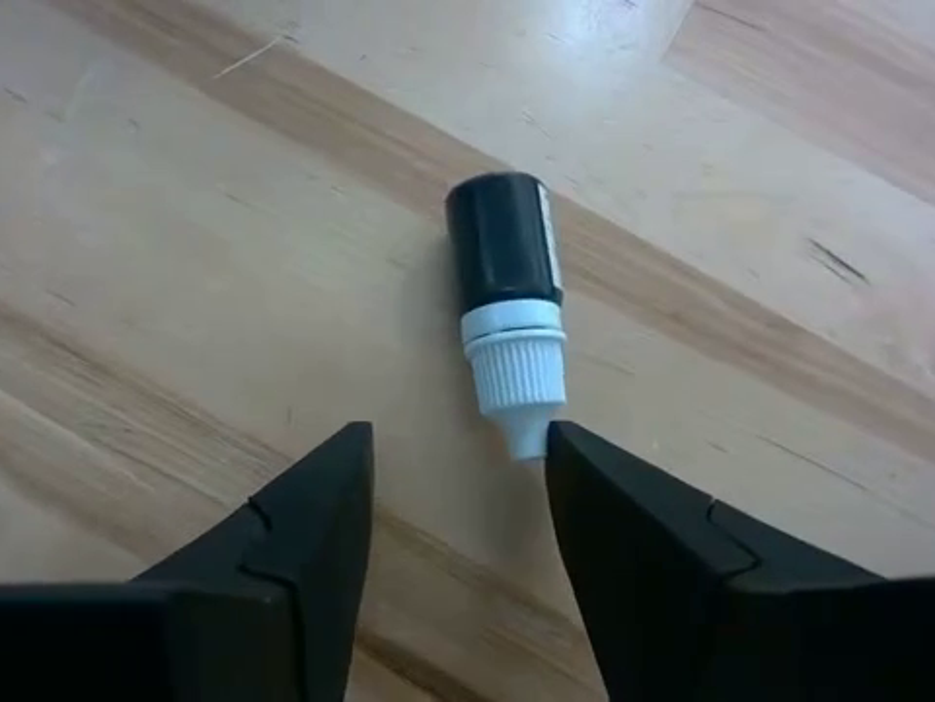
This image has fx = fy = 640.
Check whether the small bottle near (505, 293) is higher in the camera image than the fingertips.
Yes
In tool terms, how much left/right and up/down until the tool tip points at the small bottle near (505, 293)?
0.2 in right / 1.1 in up
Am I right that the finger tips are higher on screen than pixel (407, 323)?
No
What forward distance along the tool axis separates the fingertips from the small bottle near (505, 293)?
Around 0.2 in
